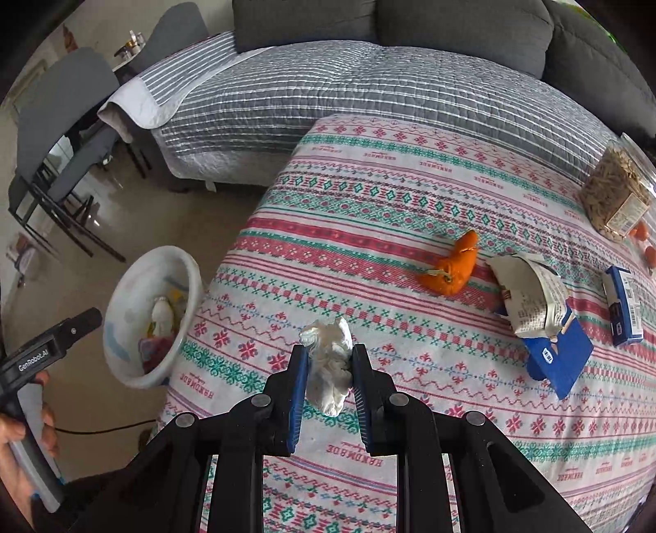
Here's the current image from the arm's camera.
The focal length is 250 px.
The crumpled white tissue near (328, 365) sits 11.0 cm from the camera.
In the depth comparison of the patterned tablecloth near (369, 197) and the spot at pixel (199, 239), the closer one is the patterned tablecloth near (369, 197).
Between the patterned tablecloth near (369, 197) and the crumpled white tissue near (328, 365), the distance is 19.6 cm.
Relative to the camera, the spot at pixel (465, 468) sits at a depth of 4.8 cm.
